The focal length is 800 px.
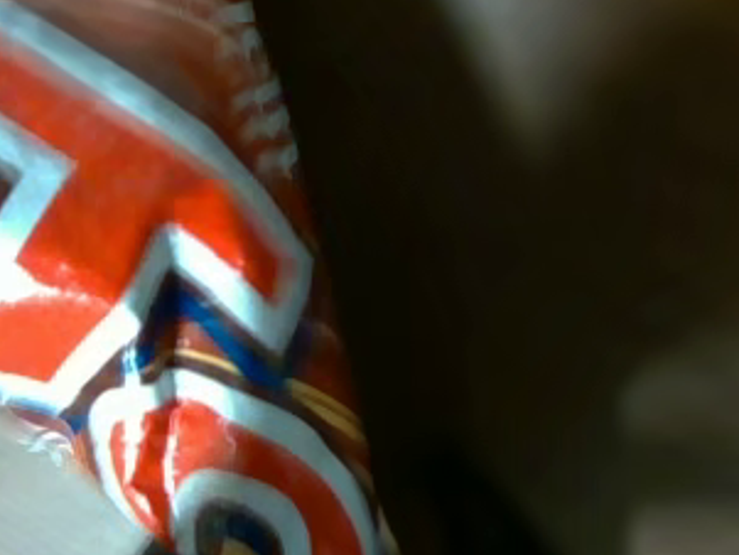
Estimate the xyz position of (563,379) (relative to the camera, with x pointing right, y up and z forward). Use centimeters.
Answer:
(2.0, -1.0, 8.3)

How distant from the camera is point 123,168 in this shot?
0.198 feet

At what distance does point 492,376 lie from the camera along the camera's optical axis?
3.38 inches

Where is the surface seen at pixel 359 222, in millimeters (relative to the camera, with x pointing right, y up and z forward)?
(-1, 6, 80)

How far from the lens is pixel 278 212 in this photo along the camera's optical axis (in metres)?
0.06

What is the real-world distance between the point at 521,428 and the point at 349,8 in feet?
0.16

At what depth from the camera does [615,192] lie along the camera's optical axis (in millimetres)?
71

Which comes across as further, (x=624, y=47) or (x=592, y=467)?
(x=592, y=467)

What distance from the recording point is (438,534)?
0.10 metres

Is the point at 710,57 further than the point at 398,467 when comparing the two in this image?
No

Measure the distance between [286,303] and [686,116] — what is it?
3.6cm

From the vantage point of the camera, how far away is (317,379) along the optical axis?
6.5cm

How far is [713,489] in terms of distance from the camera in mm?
85

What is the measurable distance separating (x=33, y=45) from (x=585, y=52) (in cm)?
4.4

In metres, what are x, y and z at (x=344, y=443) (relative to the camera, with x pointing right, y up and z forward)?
(-0.002, -0.014, 0.066)

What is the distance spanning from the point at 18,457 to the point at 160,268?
2.90 inches

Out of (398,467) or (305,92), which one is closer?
(305,92)

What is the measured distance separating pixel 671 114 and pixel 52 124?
0.163 ft

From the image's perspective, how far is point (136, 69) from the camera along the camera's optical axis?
6.1 cm

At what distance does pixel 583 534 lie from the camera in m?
0.09
